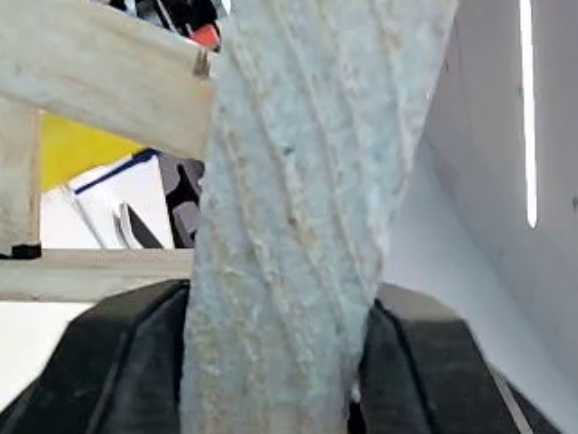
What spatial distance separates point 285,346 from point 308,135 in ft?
0.10

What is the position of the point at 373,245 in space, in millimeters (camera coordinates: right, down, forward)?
(12, 4, 80)

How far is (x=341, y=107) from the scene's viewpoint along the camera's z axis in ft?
0.26

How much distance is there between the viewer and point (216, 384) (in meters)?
0.08

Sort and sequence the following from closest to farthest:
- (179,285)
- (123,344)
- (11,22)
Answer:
(123,344) → (179,285) → (11,22)

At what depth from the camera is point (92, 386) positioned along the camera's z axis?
0.201 feet

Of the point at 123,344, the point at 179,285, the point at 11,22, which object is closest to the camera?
the point at 123,344

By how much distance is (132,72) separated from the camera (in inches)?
5.03

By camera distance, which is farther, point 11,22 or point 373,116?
point 11,22

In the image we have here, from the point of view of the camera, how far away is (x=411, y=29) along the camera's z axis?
0.08 metres

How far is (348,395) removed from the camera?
83 millimetres

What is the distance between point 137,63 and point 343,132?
6.9 centimetres

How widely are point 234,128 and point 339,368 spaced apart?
1.54 inches

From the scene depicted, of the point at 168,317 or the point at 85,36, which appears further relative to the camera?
the point at 85,36

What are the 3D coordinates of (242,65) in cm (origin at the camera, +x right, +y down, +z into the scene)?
(-0.7, -2.2, 7.9)

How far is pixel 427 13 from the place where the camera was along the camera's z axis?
0.08m

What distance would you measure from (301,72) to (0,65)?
0.261ft

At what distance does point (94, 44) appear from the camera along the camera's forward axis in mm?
125

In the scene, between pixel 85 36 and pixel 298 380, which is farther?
pixel 85 36

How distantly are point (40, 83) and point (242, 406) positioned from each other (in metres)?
0.09

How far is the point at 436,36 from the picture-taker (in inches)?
3.19

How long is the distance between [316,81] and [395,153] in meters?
0.01

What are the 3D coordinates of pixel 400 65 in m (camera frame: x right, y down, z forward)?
(0.016, -0.021, 0.081)
